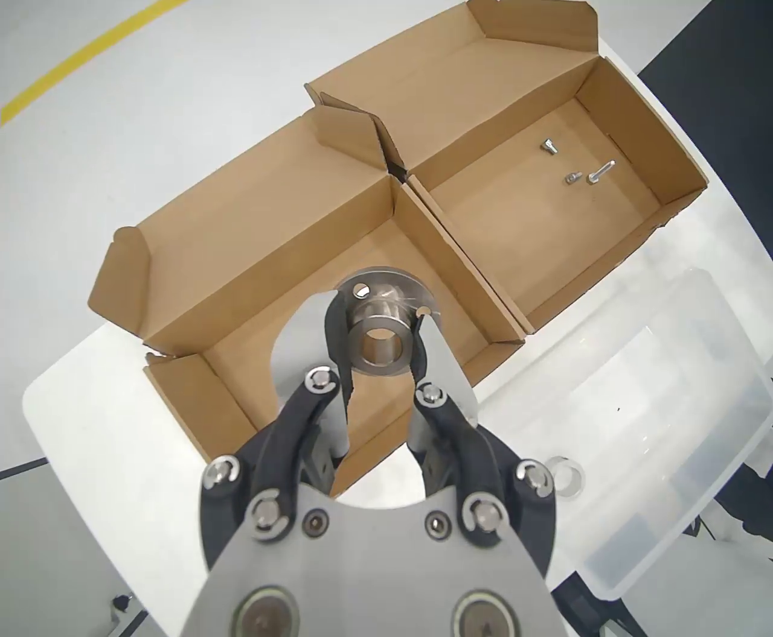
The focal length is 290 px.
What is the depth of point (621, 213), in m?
0.374
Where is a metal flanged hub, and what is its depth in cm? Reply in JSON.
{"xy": [384, 301], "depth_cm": 12.4}
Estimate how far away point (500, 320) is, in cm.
30.1
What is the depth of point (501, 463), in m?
0.079
